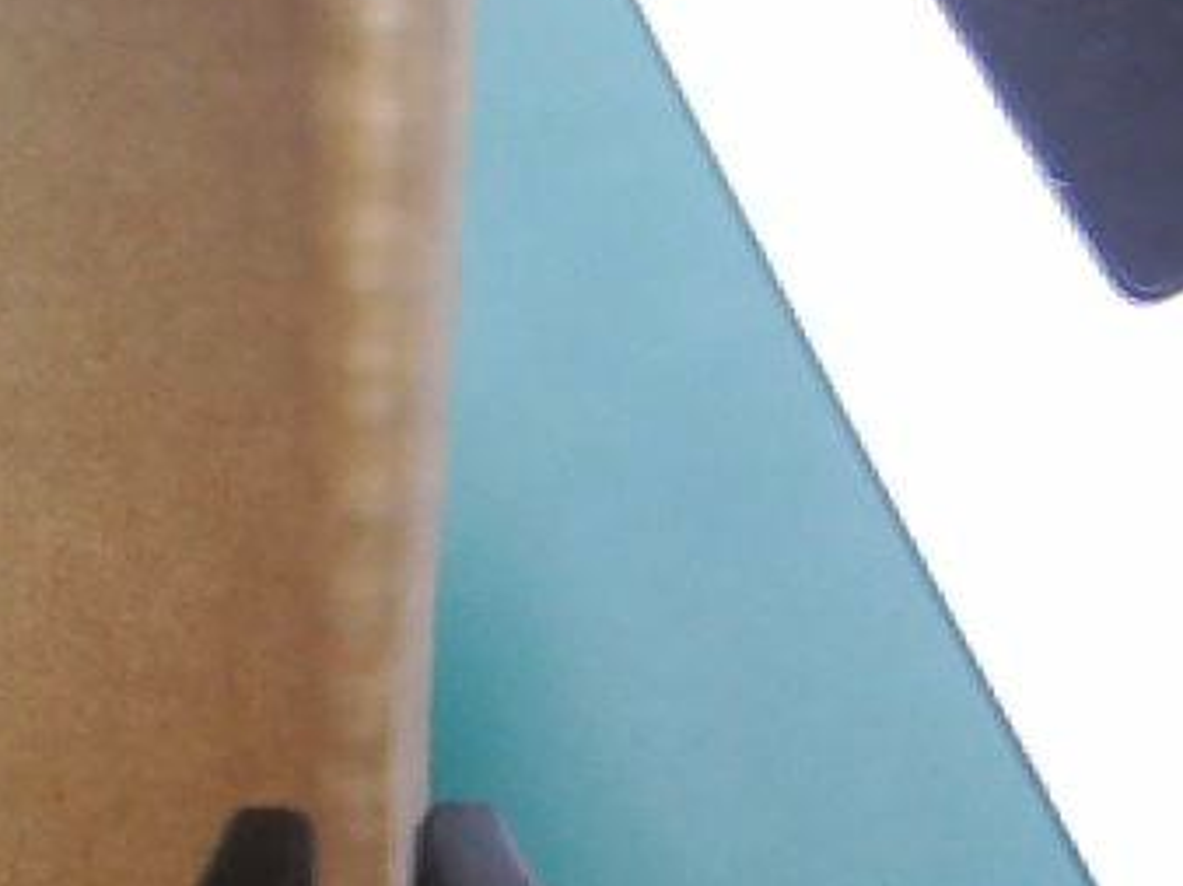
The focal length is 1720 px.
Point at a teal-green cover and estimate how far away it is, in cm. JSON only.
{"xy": [712, 691], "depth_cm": 36.9}
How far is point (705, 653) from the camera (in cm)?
37.1
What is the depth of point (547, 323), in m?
0.393
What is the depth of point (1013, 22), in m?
0.620
